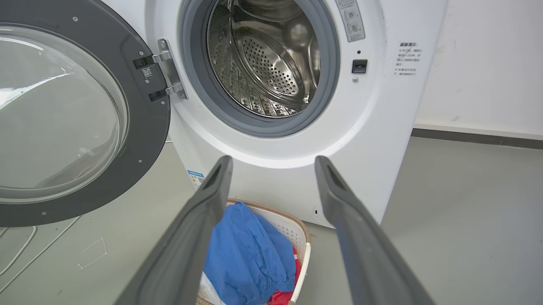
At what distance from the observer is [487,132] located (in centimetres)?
82.0

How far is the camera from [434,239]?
1.904 ft

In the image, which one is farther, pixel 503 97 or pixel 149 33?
pixel 503 97

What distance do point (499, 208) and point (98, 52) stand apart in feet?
3.739

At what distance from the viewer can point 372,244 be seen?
68mm

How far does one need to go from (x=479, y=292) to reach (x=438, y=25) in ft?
2.010

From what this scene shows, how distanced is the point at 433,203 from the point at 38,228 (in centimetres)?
149.3

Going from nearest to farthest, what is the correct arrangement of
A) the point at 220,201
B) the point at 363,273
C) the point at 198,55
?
the point at 363,273 < the point at 220,201 < the point at 198,55

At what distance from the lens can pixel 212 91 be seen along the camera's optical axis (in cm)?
53.1

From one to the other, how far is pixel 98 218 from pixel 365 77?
101.8 cm

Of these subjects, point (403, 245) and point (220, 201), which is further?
point (403, 245)

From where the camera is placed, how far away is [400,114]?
1.138 ft

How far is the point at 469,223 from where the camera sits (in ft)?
1.976

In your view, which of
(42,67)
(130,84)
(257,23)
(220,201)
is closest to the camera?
(220,201)

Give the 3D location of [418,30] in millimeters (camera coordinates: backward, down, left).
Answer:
(-274, -162, -200)

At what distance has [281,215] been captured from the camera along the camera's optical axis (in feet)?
1.751

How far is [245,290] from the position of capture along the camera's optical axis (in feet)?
1.506

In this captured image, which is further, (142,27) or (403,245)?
(403,245)

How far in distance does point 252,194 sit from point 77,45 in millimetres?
526

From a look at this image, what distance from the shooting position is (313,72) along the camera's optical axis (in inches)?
29.33

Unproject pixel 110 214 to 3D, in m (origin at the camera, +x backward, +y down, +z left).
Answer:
(-0.804, 0.256, 0.623)

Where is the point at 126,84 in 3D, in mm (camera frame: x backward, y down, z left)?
(-429, -136, 298)

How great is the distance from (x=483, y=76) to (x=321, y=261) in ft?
2.887
